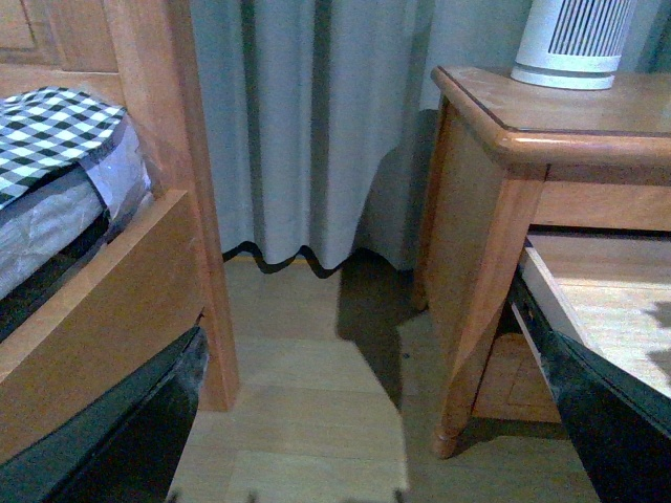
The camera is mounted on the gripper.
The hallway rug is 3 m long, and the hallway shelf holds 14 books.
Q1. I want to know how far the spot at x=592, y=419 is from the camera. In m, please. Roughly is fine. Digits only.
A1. 0.08

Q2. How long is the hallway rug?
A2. The hallway rug is 3 m long.

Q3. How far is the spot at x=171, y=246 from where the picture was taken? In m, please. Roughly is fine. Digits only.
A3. 0.44

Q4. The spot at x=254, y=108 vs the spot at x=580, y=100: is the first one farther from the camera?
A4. yep

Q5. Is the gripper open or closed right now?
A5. The gripper is open, with its two fingers wide apart.

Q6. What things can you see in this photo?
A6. There is a wooden bed frame with checked bedding, a curtain, a wooden cabinet with an open drawer, a white cylindrical object on top, and two dark gripper fingers.

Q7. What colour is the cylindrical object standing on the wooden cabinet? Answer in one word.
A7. White

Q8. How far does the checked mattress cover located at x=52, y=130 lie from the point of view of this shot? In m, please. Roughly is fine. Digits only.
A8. 0.35

